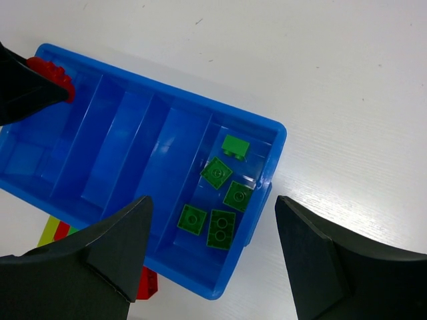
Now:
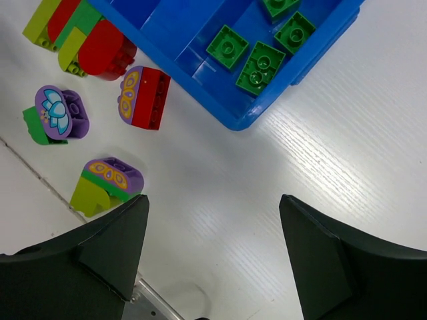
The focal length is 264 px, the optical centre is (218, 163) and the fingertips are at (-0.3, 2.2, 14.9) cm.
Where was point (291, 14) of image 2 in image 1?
[229, 183]
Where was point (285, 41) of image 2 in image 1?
[232, 203]
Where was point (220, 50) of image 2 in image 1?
[187, 223]
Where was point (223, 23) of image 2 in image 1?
[184, 203]
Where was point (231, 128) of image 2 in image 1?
[209, 298]
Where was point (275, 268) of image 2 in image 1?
out of view
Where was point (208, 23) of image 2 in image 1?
[174, 210]
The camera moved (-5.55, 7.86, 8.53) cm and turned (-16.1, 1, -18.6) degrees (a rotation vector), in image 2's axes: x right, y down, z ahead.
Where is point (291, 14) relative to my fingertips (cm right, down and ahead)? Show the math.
Same point in image 1: (229, 183)
Lens distortion: small
Corrected for the turn = (229, 183) rotated by (16.1, -1, 18.6) degrees = (230, 111)
Disparity in y = 111 - 14 = 97 px
Pixels from centre = 111 - 163 = -52 px
Depth = (focal length * move down - pixels from centre * move ahead) / disparity = (264 * 7.86 - (-52) * 8.53) / 97 = (2075.04 - (-443.56)) / 97 = 2518.6 / 97 = 26.0 cm
Right of the camera: about 7.3 cm
Down from the camera: about -14.9 cm
Offset = (right, down, depth) - fingertips = (7.3, -14.9, 26.0) - (-0.3, 2.2, 14.9) = (7.6, -17.1, 11.1) cm
Would closing now pinch that exact spot? no
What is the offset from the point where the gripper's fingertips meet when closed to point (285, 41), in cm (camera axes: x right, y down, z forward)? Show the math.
Same point in image 1: (232, 203)
Lens distortion: small
Corrected for the turn = (232, 203) rotated by (16.1, -1, 18.6) degrees = (226, 131)
Disparity in y = 131 - 41 = 90 px
Pixels from centre = 131 - 163 = -32 px
Depth = (focal length * move down - pixels from centre * move ahead) / disparity = (264 * 7.86 - (-32) * 8.53) / 90 = (2075.04 - (-272.96)) / 90 = 2348 / 90 = 26.1 cm
Right of the camera: about 6.7 cm
Down from the camera: about -12.2 cm
Offset = (right, down, depth) - fingertips = (6.7, -12.2, 26.1) - (-0.3, 2.2, 14.9) = (7.0, -14.4, 11.2) cm
Would closing now pinch that exact spot? no
